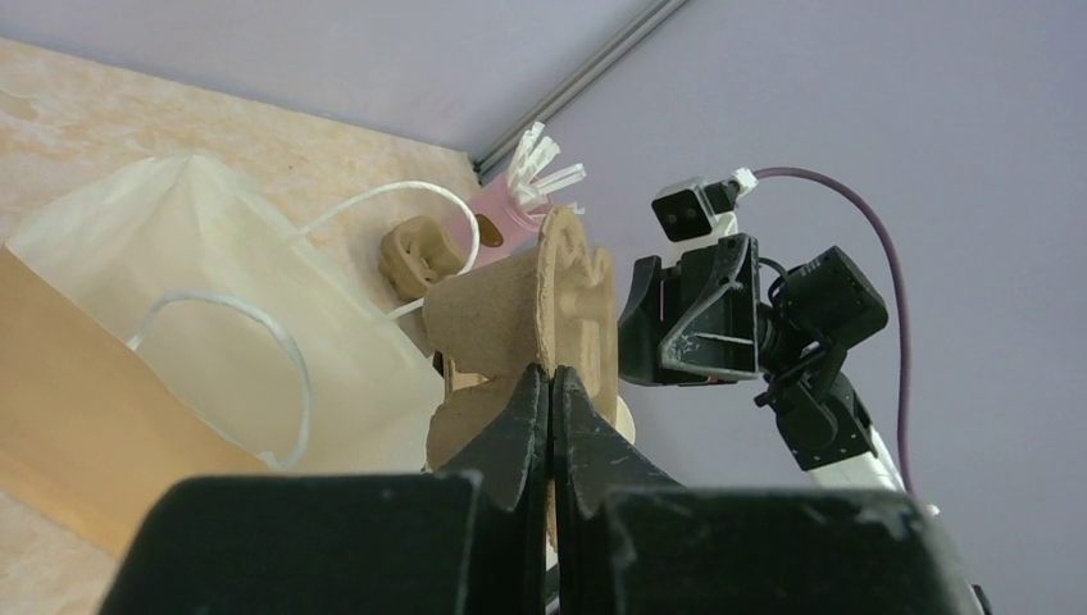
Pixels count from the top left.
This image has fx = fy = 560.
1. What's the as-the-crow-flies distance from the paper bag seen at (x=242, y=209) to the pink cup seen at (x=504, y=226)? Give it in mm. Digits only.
497
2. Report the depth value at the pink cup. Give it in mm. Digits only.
818
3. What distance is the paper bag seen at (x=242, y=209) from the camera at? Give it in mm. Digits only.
339
